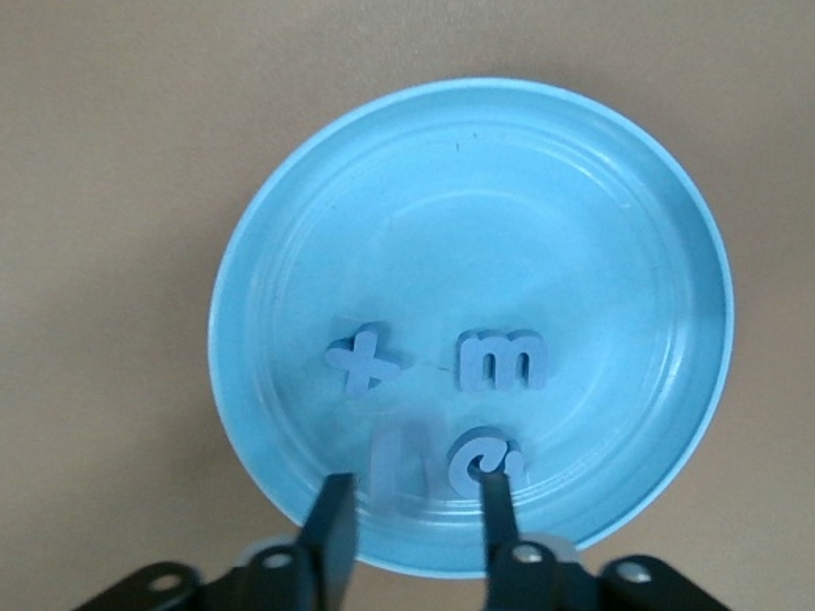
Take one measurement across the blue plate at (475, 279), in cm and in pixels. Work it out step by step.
Physical size: about 19.4 cm
Edges: (216, 394), (724, 255)
Size in the image = sqrt((724 - 216)^2 + (394 - 255)^2) = 527 px
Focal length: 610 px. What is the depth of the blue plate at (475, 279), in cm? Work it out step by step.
Distance from the camera = focal length * physical size / size in the image = 610 * 19.4 / 527 = 22.5 cm
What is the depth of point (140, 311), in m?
0.233
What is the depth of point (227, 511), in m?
0.258
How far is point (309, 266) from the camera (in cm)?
23.0
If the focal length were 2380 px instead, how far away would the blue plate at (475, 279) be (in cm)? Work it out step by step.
Distance from the camera = focal length * physical size / size in the image = 2380 * 19.4 / 527 = 87.6 cm
